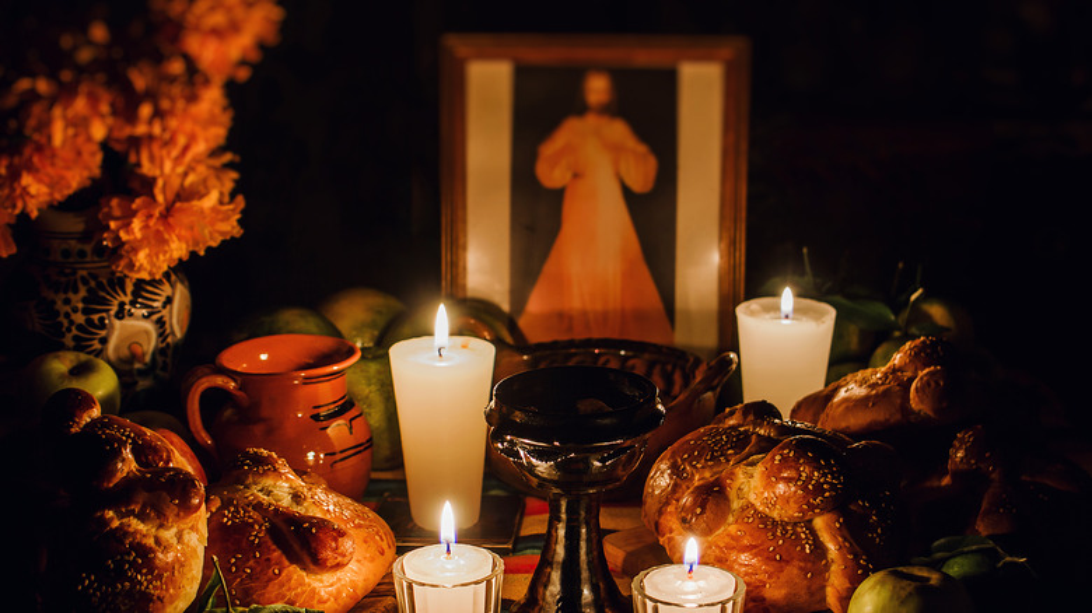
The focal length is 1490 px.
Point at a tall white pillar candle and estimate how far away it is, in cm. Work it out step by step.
Position in the image: (441, 420)
Endpoints: (438, 526), (441, 305)
Apparent size = sqrt((441 - 438)^2 + (526 - 305)^2) = 221 px
Actual size: about 17.6 cm
Depth = focal length * actual size / apparent size = 1490 * 17.6 / 221 = 118.7 cm
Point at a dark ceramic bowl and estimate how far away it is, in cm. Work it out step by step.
Position in the image: (630, 356)
Endpoints: (496, 381), (723, 384)
Apparent size = sqrt((723 - 496)^2 + (384 - 381)^2) = 227 px
Actual size: about 19.3 cm
Depth = focal length * actual size / apparent size = 1490 * 19.3 / 227 = 126.7 cm
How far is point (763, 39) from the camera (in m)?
1.401
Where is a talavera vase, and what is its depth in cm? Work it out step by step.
Position in the image: (102, 301)
Endpoints: (34, 235), (171, 365)
Apparent size = sqrt((171 - 34)^2 + (365 - 235)^2) = 189 px
Actual size: about 15.2 cm
Depth = focal length * actual size / apparent size = 1490 * 15.2 / 189 = 119.8 cm
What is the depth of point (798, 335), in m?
1.245
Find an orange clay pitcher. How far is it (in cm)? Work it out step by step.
Position in the image: (287, 406)
Endpoints: (198, 367), (370, 444)
Apparent size = sqrt((370 - 198)^2 + (444 - 367)^2) = 188 px
Actual size: about 14.6 cm
Depth = focal length * actual size / apparent size = 1490 * 14.6 / 188 = 115.7 cm
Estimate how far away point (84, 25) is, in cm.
101.3
